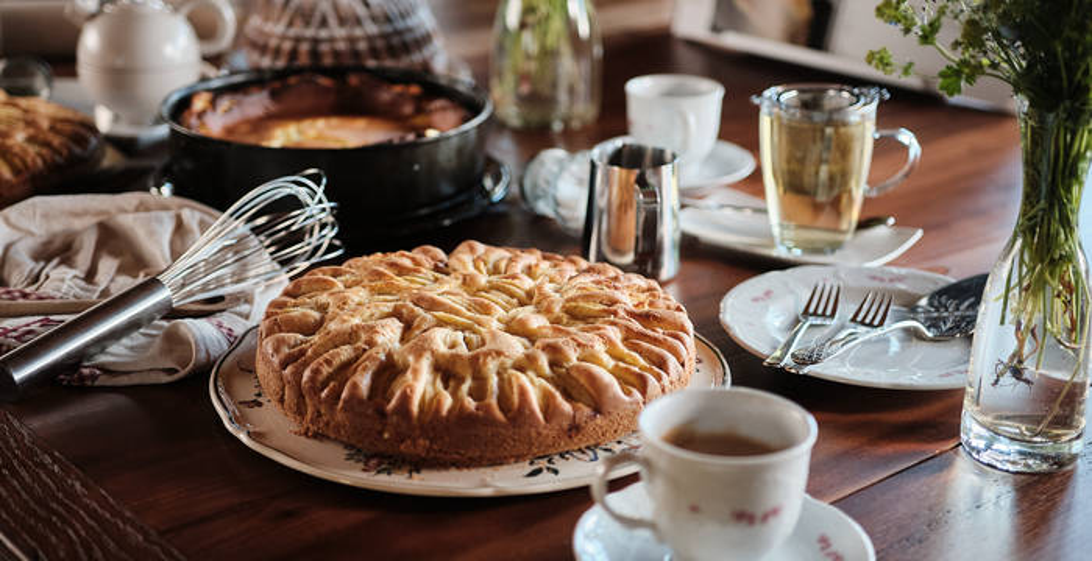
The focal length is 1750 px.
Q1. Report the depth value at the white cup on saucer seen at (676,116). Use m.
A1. approximately 1.44 m

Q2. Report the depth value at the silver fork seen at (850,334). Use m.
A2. approximately 1.14 m

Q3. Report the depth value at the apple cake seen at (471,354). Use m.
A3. approximately 1.01 m

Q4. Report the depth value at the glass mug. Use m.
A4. approximately 1.26 m

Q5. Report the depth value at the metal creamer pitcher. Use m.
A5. approximately 1.24 m

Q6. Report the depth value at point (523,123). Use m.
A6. approximately 1.68 m

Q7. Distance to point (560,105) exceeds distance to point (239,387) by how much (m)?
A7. approximately 0.59 m

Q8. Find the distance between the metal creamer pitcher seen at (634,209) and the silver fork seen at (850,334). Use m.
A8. approximately 0.19 m

